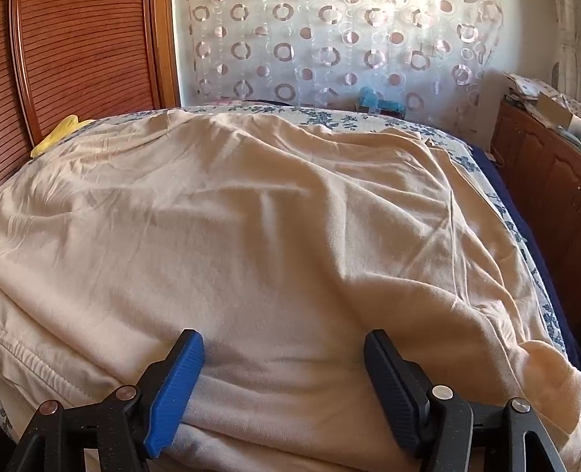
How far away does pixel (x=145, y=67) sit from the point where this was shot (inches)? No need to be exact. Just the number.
42
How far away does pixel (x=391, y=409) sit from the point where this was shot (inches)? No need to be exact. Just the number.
3
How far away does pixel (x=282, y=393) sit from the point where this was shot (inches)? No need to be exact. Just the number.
4
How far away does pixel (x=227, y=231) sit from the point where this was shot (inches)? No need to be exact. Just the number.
6
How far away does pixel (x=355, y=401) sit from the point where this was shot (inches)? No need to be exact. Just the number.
3
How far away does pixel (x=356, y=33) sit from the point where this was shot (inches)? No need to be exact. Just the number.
62
